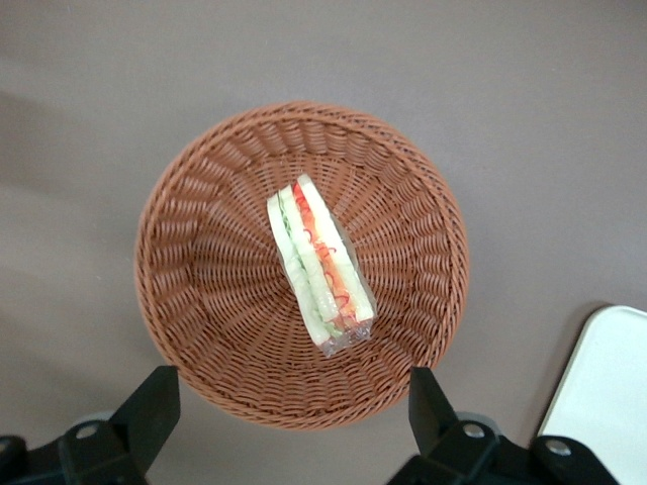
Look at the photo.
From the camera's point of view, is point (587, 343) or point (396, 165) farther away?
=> Point (587, 343) is further away.
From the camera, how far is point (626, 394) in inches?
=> Depth: 16.4 in.
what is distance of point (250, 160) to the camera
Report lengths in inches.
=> It's about 14.4 in away.
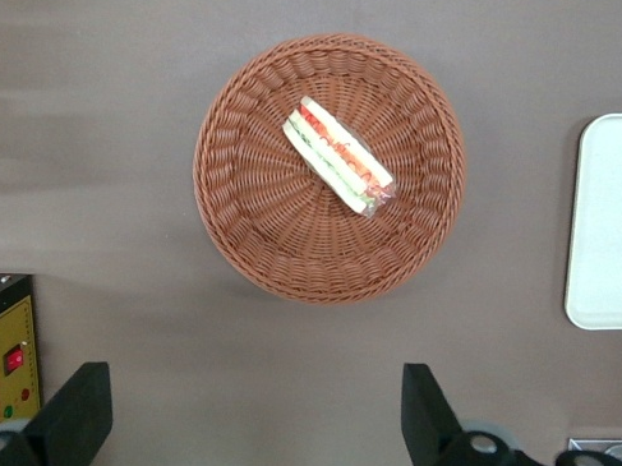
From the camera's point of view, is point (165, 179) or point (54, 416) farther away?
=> Point (165, 179) is further away.
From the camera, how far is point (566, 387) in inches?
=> Depth: 25.8 in.
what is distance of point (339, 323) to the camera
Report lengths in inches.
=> It's about 24.8 in away.
